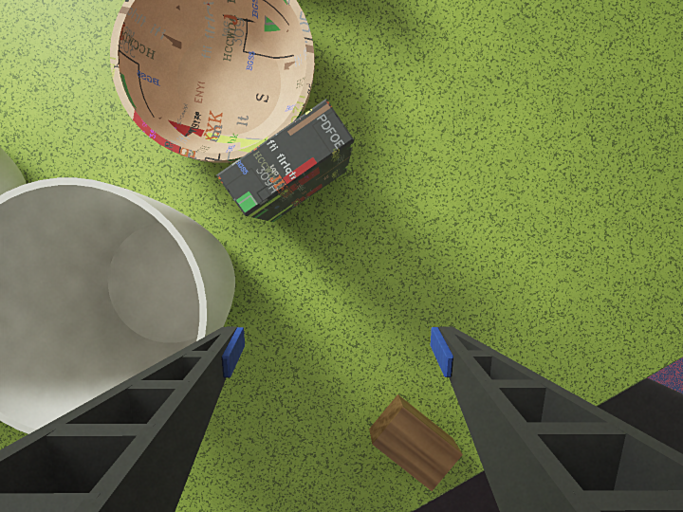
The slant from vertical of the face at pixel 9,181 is 13°.
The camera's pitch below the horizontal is 87°.
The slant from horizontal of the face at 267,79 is 0°.
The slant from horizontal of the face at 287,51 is 47°.
